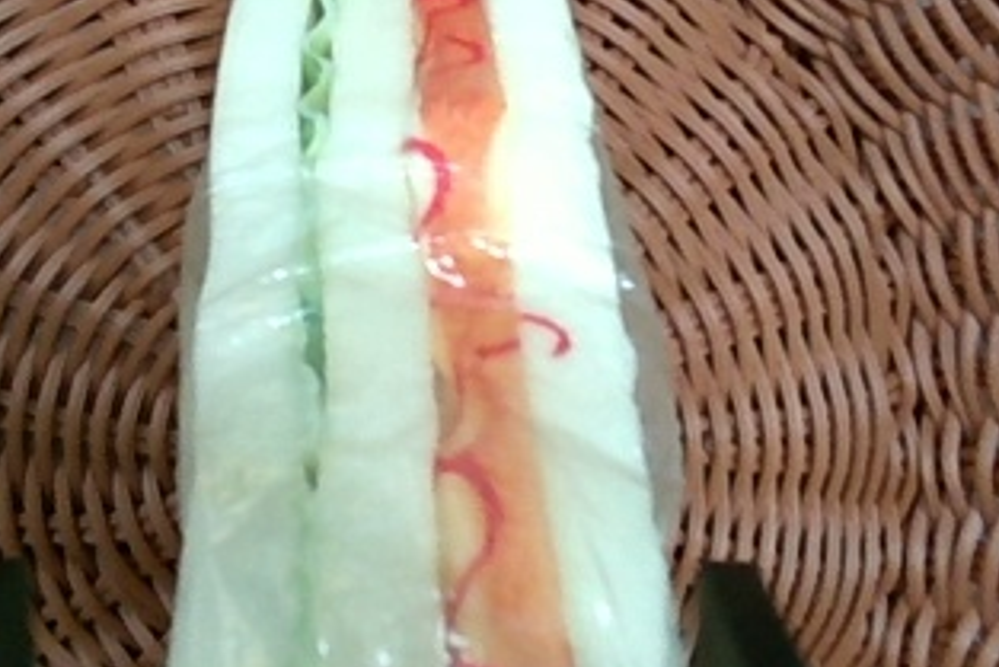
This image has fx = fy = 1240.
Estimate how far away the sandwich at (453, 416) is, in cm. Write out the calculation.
Real span ≈ 5.4 cm
Edge pixels: (183, 416), (671, 416)
Apparent span = 671 − 183 = 488 px
Distance = focal length × real span ÷ apparent span = 1240 × 5.4 ÷ 488 = 13.7 cm
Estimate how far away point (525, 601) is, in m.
0.119
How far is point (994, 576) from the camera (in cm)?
21.4
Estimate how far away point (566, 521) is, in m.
0.124
